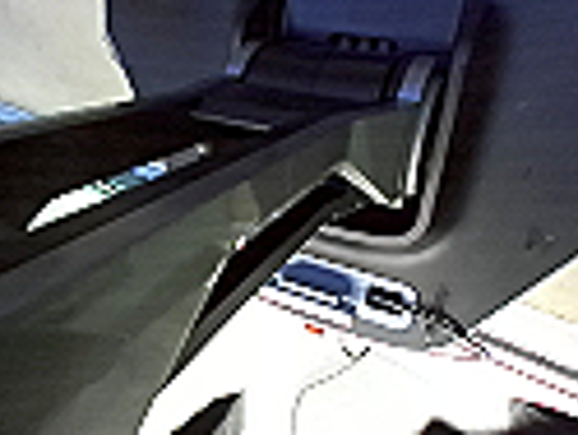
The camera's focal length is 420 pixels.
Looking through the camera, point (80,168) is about 8 inches away.
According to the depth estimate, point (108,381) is 4 inches from the camera.
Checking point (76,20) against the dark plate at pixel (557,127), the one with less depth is the dark plate at pixel (557,127).
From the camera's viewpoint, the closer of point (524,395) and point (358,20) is point (358,20).
